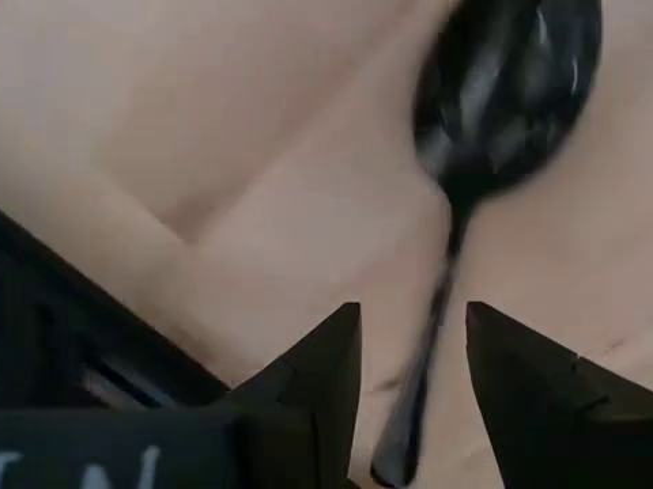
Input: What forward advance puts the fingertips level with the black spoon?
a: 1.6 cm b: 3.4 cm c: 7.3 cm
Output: b: 3.4 cm
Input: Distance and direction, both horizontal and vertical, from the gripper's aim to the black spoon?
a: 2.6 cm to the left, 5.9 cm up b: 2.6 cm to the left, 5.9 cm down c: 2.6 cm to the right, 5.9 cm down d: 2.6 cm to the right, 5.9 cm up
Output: d: 2.6 cm to the right, 5.9 cm up
